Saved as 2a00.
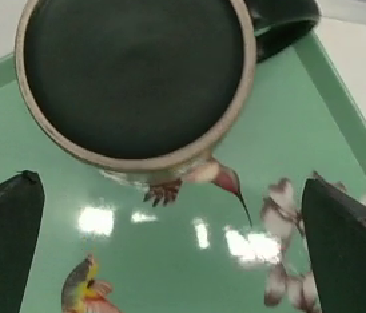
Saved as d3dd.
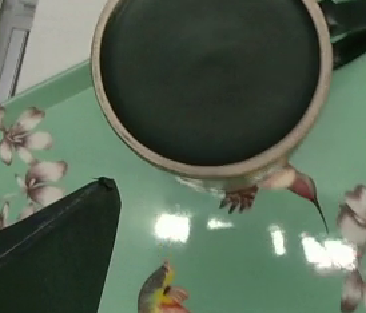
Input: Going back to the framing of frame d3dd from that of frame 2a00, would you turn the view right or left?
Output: left
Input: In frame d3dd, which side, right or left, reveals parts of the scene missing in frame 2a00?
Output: left
